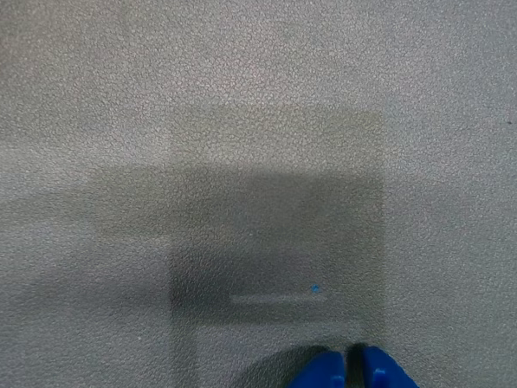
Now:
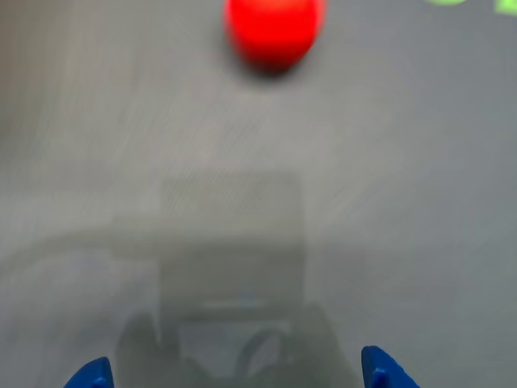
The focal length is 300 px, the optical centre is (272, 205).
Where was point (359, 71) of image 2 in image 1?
out of view
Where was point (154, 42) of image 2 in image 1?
out of view
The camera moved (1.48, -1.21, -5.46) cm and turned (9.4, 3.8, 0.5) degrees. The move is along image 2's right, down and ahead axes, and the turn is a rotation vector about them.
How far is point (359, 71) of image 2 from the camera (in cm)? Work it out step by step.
In image 1: out of view, so can't triangulate
Estimated depth ≈ 16.4 cm
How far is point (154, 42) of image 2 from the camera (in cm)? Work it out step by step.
In image 1: out of view, so can't triangulate
Estimated depth ≈ 15.3 cm
